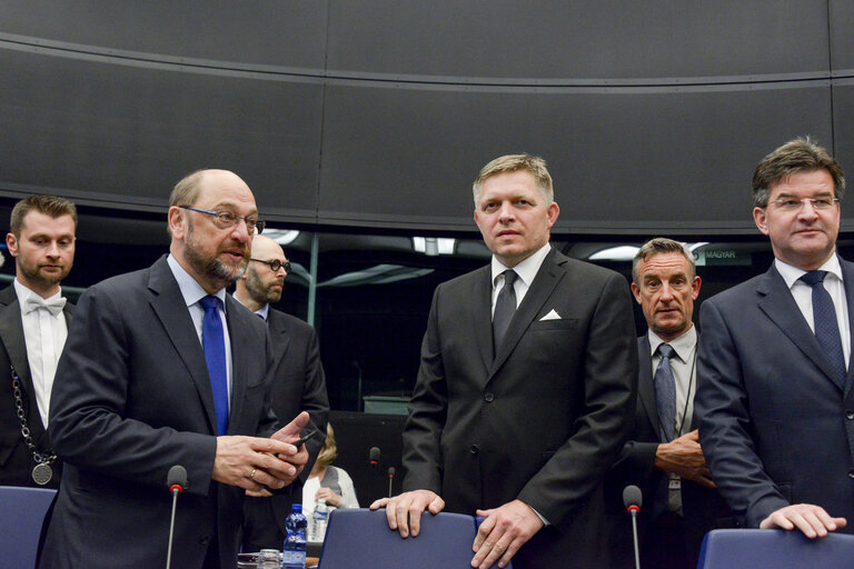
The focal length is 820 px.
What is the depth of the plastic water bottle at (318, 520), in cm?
409.0
